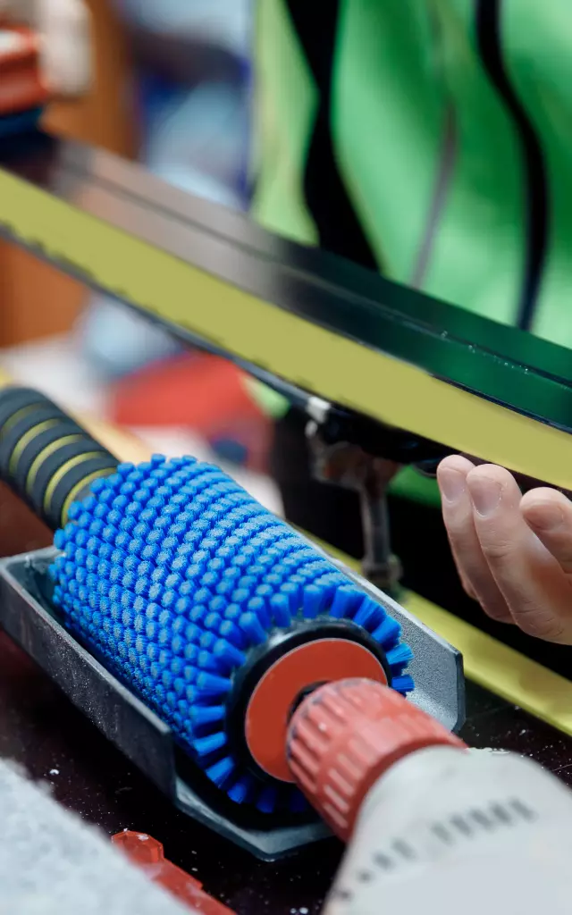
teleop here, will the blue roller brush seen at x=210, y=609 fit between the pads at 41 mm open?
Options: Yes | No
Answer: No
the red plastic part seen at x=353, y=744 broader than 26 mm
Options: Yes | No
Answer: Yes
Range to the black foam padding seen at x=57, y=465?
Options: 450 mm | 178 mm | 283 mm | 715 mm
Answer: 715 mm
